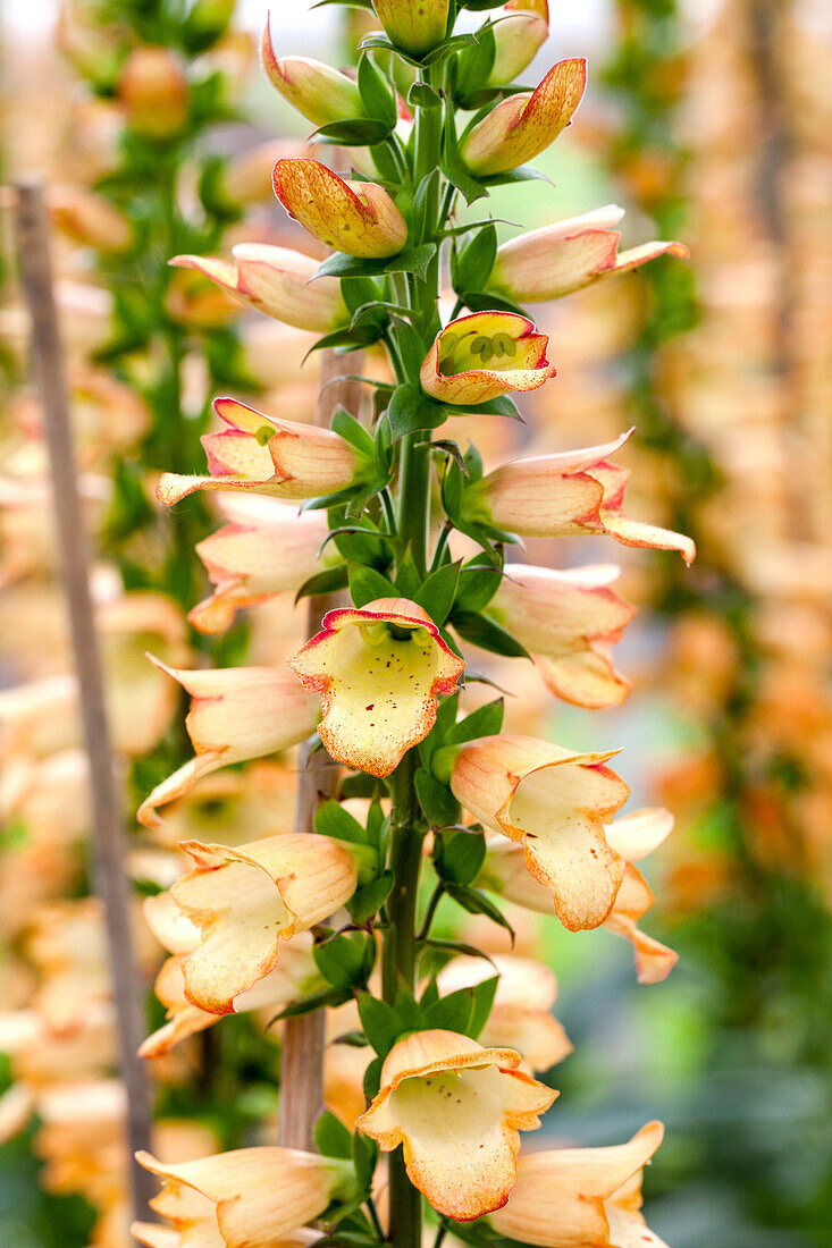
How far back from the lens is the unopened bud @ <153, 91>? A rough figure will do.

58 cm

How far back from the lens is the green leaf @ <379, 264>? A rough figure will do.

37 cm

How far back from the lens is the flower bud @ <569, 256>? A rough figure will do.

38 cm

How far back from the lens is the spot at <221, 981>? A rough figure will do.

34 cm

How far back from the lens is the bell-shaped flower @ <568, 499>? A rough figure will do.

37 cm

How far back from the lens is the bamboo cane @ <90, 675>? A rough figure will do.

47 cm

